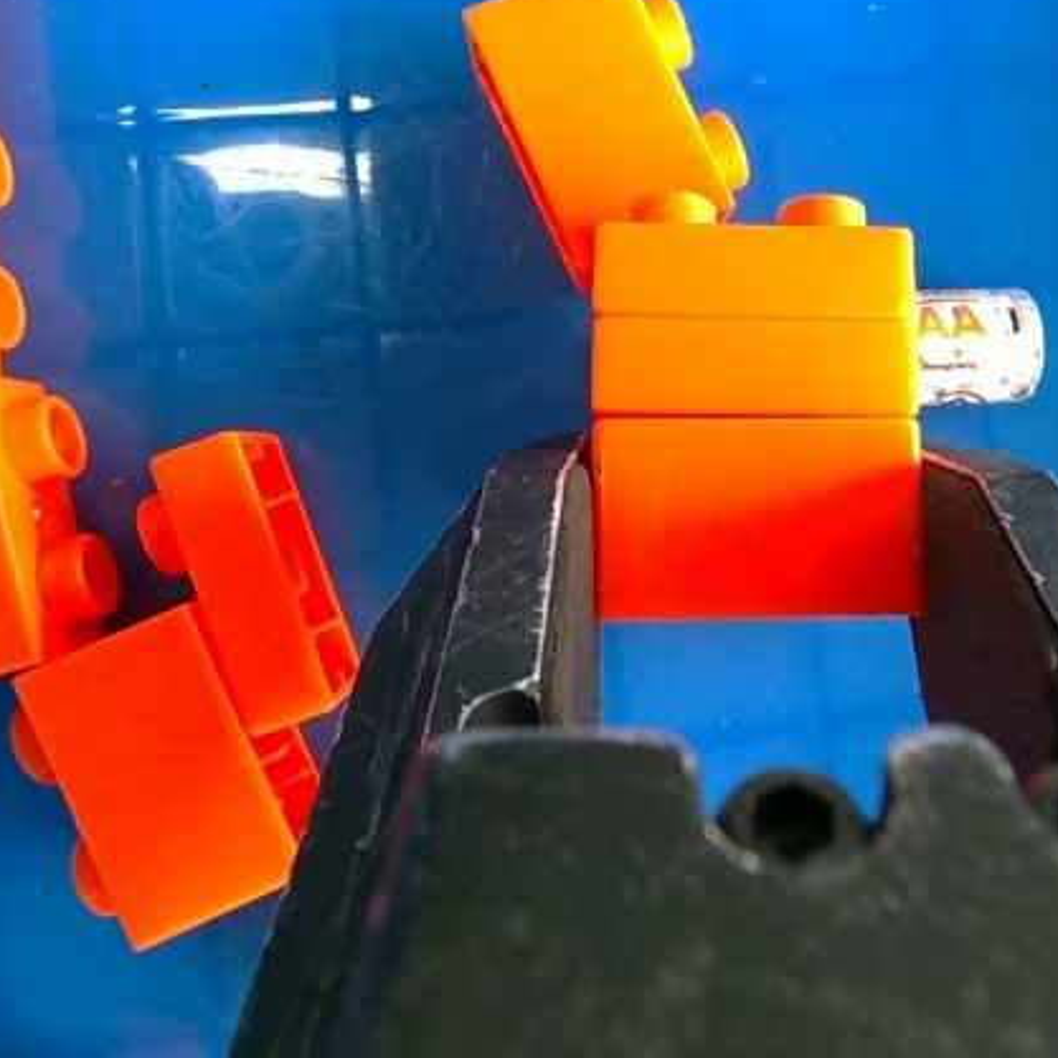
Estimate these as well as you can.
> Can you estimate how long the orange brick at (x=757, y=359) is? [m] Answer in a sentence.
The span of the orange brick at (x=757, y=359) along its longest direction is 0.031 m.
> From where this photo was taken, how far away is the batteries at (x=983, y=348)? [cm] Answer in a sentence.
The distance from the camera to the batteries at (x=983, y=348) is 11.4 cm.
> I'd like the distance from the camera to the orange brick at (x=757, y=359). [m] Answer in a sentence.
The z-distance from the camera to the orange brick at (x=757, y=359) is 0.097 m.
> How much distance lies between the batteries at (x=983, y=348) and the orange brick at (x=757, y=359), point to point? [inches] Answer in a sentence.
In the real scene, the batteries at (x=983, y=348) and the orange brick at (x=757, y=359) are separated by 1.3 in, point to point.
